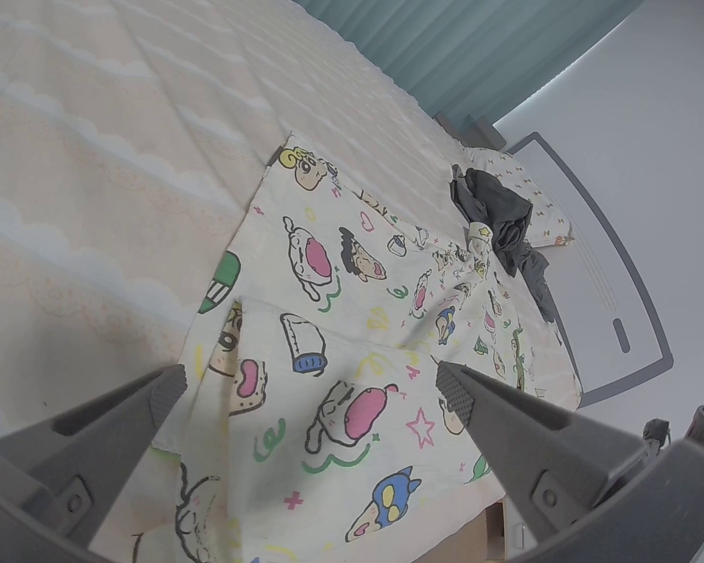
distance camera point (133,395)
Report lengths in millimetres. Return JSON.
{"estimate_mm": 58}
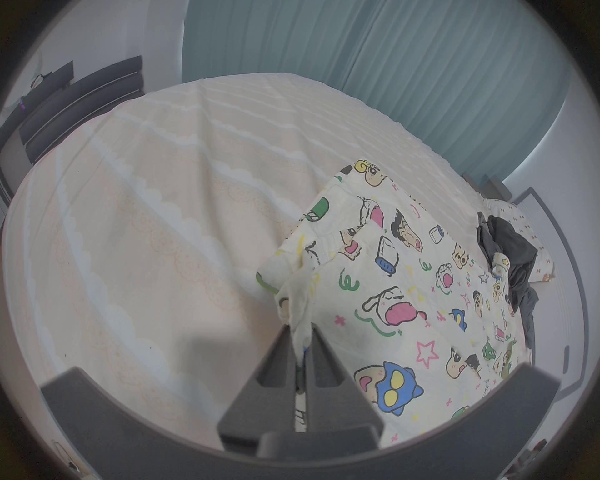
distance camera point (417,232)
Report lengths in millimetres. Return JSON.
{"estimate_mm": 189}
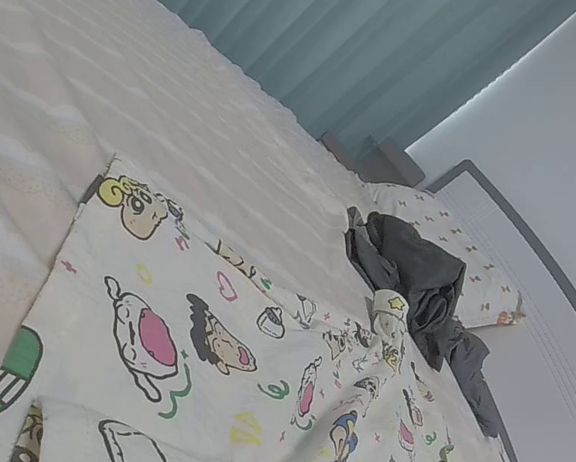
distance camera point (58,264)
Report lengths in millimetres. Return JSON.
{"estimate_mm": 138}
